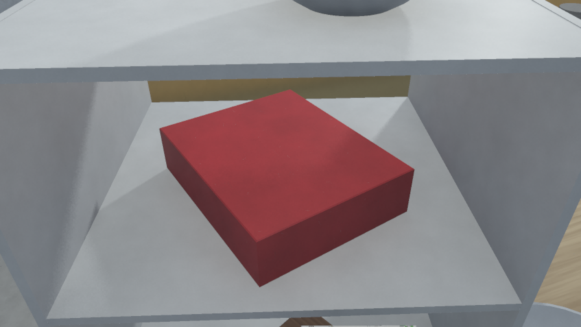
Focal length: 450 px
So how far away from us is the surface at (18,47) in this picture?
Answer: 215 millimeters
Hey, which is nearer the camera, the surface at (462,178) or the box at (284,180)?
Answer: the box at (284,180)
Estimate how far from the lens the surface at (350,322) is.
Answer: 480 millimeters
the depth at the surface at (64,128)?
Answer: 319 millimeters
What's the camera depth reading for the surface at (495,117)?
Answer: 325 millimeters
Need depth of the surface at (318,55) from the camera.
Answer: 203 millimeters
